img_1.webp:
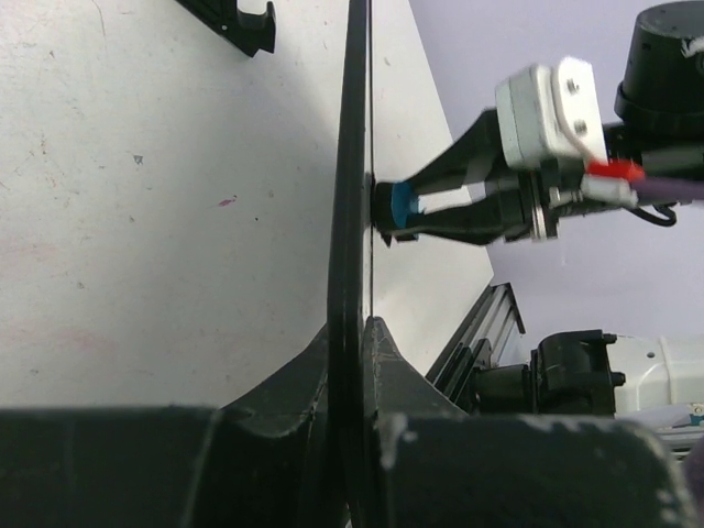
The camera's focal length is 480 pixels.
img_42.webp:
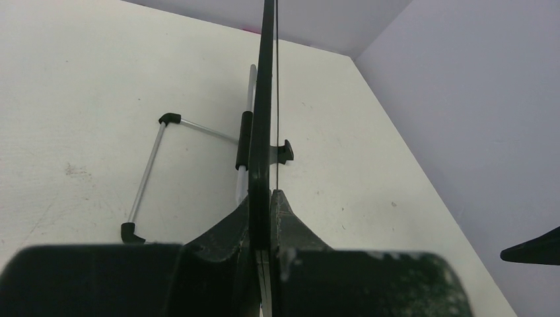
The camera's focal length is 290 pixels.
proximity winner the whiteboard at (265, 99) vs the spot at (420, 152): the whiteboard at (265, 99)
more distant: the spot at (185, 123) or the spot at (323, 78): the spot at (323, 78)
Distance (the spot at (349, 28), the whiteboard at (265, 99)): 63.5cm
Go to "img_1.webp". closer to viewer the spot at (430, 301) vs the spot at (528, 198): the spot at (528, 198)
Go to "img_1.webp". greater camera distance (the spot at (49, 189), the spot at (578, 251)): the spot at (578, 251)
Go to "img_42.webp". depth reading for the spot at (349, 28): 64.7cm
